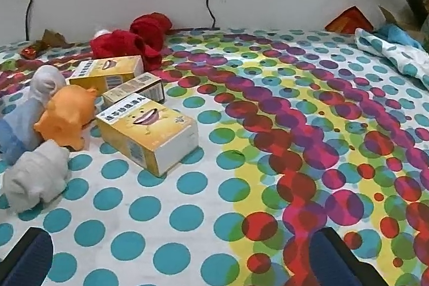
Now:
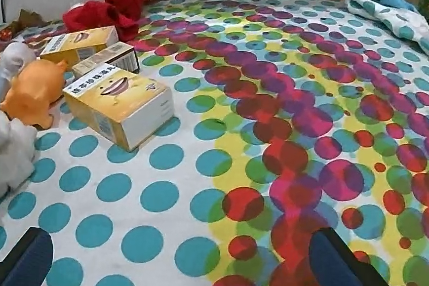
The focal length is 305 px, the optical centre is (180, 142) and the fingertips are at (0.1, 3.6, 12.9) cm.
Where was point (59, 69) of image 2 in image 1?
[90, 95]
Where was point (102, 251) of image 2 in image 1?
[136, 264]
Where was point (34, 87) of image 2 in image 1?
[68, 112]
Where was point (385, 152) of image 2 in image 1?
[384, 184]
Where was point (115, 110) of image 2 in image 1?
[148, 139]
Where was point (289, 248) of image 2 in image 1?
[298, 264]
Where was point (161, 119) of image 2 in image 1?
[187, 149]
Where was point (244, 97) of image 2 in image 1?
[260, 131]
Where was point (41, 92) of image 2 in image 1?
[74, 116]
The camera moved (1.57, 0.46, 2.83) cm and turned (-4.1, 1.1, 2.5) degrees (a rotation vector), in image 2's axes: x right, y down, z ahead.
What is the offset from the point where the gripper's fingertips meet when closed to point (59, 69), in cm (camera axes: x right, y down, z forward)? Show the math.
In image 1: (90, 95)
Lens distortion: too large to triangulate
Depth by eye ≈ 27.7 cm
Right of the camera ≈ -11.9 cm
Down from the camera ≈ -7.2 cm
Offset = (right, down, depth) − fingertips = (-11.9, -7.2, 27.7) − (0.1, 3.6, 12.9) = (-12.0, -10.8, 14.8) cm
If I closed now, would that point be between the fingertips? no
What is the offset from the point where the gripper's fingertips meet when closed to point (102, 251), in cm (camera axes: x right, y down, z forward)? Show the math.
In image 1: (136, 264)
Lens distortion: large, but it has little effect on this depth
With the camera's turn undone = (136, 264) rotated by (4.1, -1.1, -2.5) degrees = (136, 242)
Disparity in x = 136 − 102 = 34 px
Pixels from centre = 136 − 180 = -44 px
Depth = (focal length × move right − pixels from centre × move ahead) / disparity = (305 × 1.57 − (-44) × 2.83) / 34 = (478.85 − (-124.52)) / 34 = 603.37 / 34 = 17.7 cm
Right of the camera ≈ -4.9 cm
Down from the camera ≈ 6.8 cm
Offset = (right, down, depth) − fingertips = (-4.9, 6.8, 17.7) − (0.1, 3.6, 12.9) = (-5.0, 3.2, 4.8) cm
If I closed now, would that point be between the fingertips? no
